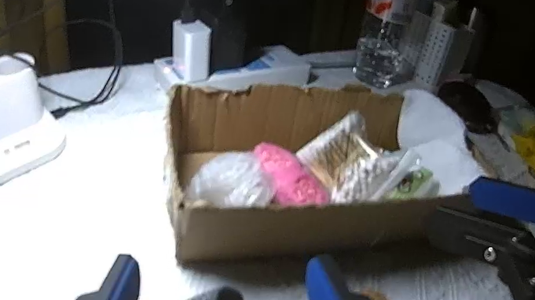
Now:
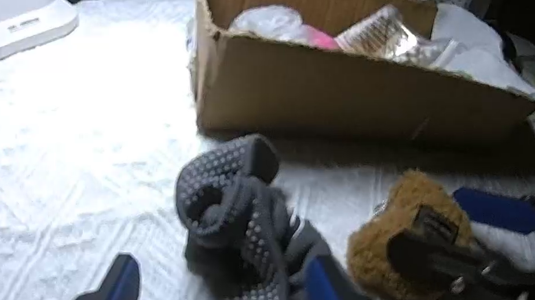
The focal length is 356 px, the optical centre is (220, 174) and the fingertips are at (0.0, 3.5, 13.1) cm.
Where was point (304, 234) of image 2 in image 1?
out of view
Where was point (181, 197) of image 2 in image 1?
out of view
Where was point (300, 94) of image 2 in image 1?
[259, 236]
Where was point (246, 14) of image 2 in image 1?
[209, 164]
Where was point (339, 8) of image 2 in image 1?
[304, 119]
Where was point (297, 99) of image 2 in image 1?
[257, 239]
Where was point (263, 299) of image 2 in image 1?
out of view
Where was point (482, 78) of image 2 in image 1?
[440, 180]
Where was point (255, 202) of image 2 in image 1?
out of view
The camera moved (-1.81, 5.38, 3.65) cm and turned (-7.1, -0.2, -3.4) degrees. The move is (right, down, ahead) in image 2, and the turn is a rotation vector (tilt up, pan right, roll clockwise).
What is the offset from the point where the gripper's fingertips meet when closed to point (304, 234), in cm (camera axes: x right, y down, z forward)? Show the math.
In image 1: out of view, so can't triangulate
Depth ≈ 13.5 cm
Right of the camera ≈ 3.3 cm
Down from the camera ≈ 2.4 cm
Offset = (right, down, depth) − fingertips = (3.3, 2.4, 13.5) − (0.0, 3.5, 13.1) = (3.3, -1.1, 0.4) cm
Would closing now pinch that exact spot? maybe
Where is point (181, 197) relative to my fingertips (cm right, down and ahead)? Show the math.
In image 1: out of view, so can't triangulate
Depth ≈ 12.9 cm
Right of the camera = (x − centre x) × depth ÷ focal length = (181 − 220) × 12.9 ÷ 356 = -1.4 cm
Down from the camera = (y − centre y) × depth ÷ focal length = (197 − 174) × 12.9 ÷ 356 = 0.8 cm
Offset = (right, down, depth) − fingertips = (-1.4, 0.8, 12.9) − (0.0, 3.5, 13.1) = (-1.4, -2.7, -0.2) cm
Would closing now pinch that exact spot? no
